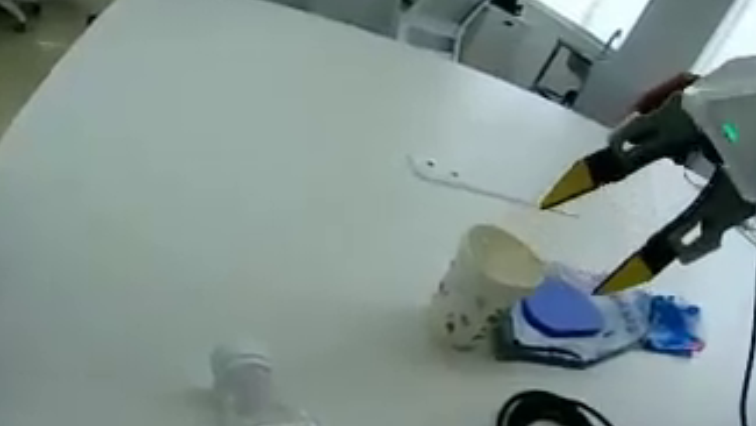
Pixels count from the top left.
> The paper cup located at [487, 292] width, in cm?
~5.4 centimeters
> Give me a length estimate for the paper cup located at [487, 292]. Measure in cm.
~9.9 centimeters
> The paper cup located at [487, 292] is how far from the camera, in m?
~0.337 meters
